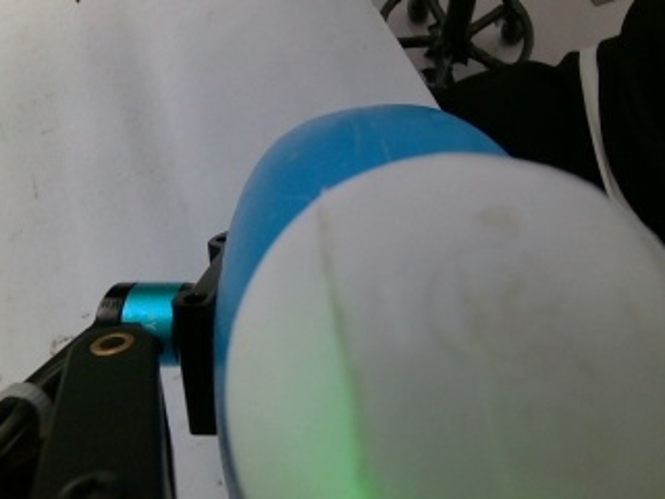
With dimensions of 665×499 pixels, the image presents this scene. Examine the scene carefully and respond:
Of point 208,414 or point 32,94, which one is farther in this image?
point 32,94

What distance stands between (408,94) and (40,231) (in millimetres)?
228

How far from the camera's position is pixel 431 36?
0.936 metres

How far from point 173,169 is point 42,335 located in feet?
0.372

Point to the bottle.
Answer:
(346, 175)

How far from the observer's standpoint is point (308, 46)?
0.937ft

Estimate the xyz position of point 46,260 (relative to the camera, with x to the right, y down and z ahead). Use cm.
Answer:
(-16.0, 0.6, 25.4)

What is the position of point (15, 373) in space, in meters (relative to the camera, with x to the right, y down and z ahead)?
(-0.164, 0.064, 0.234)

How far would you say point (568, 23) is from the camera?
3.371 feet

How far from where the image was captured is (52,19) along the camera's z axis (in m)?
0.314

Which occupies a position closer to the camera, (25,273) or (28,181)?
(25,273)

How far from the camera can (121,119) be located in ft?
0.920

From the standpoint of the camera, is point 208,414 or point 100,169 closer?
point 208,414

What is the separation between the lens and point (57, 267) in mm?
252

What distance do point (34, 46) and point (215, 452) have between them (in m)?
0.292

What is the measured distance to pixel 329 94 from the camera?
273mm

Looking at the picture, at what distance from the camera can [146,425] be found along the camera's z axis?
64 millimetres

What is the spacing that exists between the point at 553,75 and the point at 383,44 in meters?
0.168
